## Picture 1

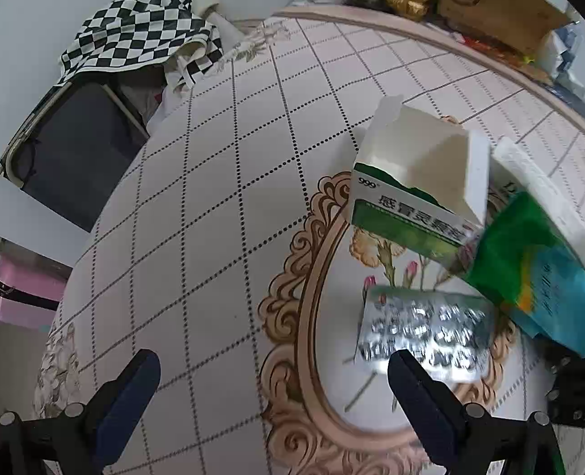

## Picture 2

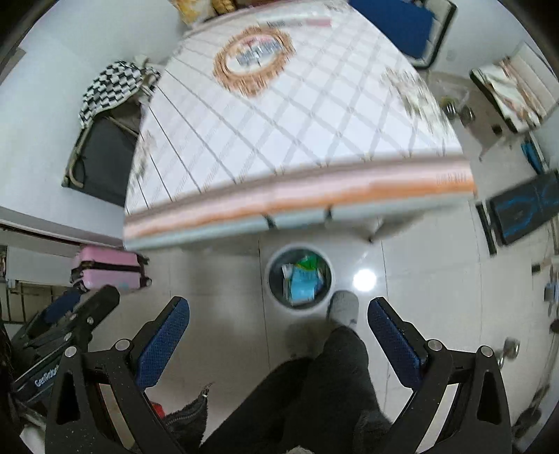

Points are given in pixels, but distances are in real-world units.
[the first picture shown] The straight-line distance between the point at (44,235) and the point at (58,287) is 227 mm.
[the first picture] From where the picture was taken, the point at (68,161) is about 640 mm away.
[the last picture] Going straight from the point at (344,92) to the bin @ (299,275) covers 636 mm.
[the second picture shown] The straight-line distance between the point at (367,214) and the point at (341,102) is 211 mm.
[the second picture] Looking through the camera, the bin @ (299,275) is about 801 mm away.
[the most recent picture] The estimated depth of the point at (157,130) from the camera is 438 mm.
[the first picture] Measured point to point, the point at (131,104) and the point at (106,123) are 103 mm apart.
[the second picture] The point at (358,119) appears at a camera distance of 308 mm.
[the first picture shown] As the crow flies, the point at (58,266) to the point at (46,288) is 106 mm.
